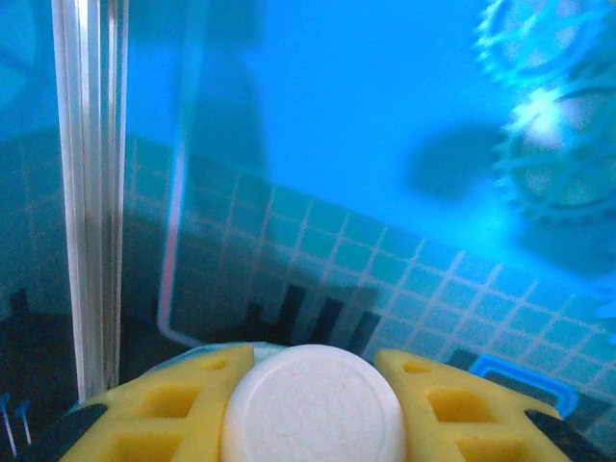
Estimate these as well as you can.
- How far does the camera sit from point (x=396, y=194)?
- 34.0 centimeters
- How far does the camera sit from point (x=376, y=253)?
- 37.1 centimeters
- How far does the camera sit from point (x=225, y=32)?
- 30.4 centimeters
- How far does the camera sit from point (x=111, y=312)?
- 46.9 centimeters
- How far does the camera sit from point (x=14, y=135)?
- 28.6 centimeters
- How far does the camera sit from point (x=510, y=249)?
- 34.1 centimeters
